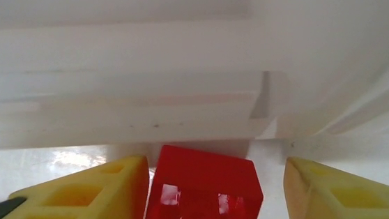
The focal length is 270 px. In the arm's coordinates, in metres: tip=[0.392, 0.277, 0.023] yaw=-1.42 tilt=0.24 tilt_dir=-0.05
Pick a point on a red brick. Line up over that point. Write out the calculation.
Red brick: pixel (201, 197)
Where the gripper would land: (217, 169)
Error right in the image ≈ -0.005 m
Error up in the image ≈ 0.001 m
Image right, in the arm's axes = (cos(yaw), sin(yaw)) = (cos(-1.42), sin(-1.42)) = (0.150, -0.989)
Image up, in the arm's axes = (-sin(yaw), cos(yaw)) = (0.989, 0.150)
Move = error right × image right + error up × image up = -0.005 × (0.150, -0.989) + 0.001 × (0.989, 0.150) = (0.000, 0.005) m
Goal = tip + move = (0.392, 0.277) + (0.000, 0.005) = (0.392, 0.282) m
Length of the move = √(0.000² + 0.005²) = 0.005 m
Lined up before moving (within 0.02 m)? 0.005 < 0.02, so yes
